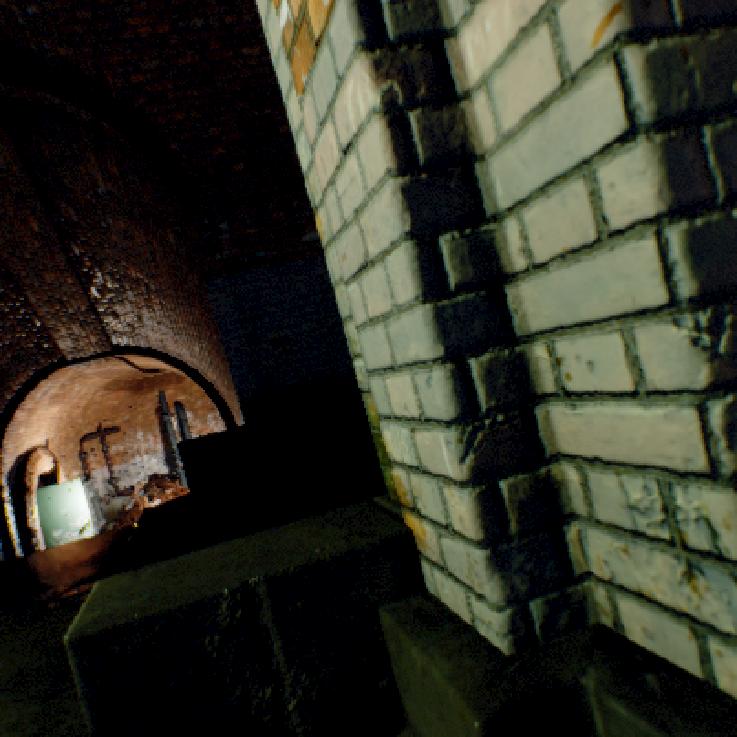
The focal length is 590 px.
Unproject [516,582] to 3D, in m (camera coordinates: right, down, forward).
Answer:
(0.22, 0.32, 0.89)

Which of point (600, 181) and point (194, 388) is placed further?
point (194, 388)

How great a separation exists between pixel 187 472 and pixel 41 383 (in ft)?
19.3

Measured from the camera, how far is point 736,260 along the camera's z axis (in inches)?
26.2

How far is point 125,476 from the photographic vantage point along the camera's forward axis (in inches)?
712

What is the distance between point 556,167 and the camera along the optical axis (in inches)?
30.5

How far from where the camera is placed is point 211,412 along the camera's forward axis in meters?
20.2

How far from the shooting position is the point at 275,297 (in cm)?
622

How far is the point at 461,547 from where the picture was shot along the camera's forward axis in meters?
0.95

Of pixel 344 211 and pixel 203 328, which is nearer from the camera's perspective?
pixel 344 211

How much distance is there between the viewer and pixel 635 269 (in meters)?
0.69

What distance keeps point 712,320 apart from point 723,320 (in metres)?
0.01

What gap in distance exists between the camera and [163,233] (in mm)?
7476

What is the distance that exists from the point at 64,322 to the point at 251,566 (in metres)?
9.38

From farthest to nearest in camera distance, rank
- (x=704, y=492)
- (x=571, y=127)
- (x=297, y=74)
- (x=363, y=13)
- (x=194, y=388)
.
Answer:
1. (x=194, y=388)
2. (x=297, y=74)
3. (x=363, y=13)
4. (x=571, y=127)
5. (x=704, y=492)

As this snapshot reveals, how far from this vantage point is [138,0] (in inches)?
196

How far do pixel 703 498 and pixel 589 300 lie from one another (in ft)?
0.86

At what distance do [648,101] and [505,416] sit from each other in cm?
44

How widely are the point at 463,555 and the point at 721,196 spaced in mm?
598

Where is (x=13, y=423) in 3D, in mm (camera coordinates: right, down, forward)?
(-6421, 990, 9905)

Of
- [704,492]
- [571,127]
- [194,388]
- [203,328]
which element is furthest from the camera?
[194,388]

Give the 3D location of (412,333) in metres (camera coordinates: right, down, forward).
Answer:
(0.06, -0.05, 0.93)

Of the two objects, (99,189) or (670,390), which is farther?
(99,189)
